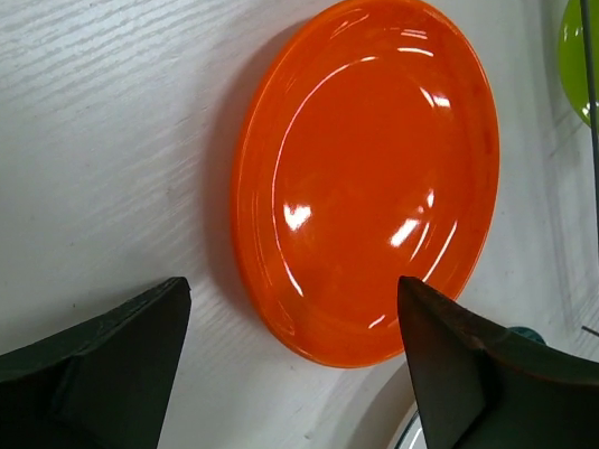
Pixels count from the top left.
**Report the depth value at pixel (169,13).
A. 8.7 in
B. 14.5 in
C. 24.3 in
D. 5.2 in**
D

**Tell me the distance from the viewpoint to pixel (346,133).
A. 4.2 in
B. 2.6 in
C. 11.1 in
D. 6.9 in**
D

**How far off is pixel (329,111) from whoever took this picture?
A. 3.4 in
B. 6.6 in**
B

